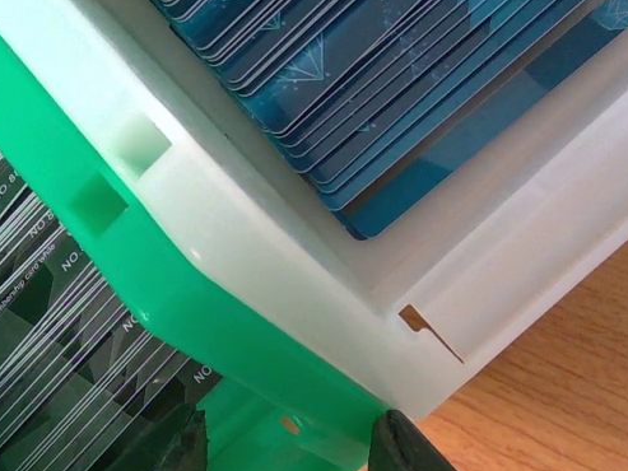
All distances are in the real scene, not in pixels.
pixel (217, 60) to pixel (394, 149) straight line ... 2 inches
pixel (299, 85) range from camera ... 5 inches
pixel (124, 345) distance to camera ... 5 inches
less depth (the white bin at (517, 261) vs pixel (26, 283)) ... The white bin at (517, 261)
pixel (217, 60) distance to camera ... 5 inches
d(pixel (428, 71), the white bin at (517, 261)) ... 2 inches
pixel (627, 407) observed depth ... 5 inches
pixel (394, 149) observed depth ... 5 inches
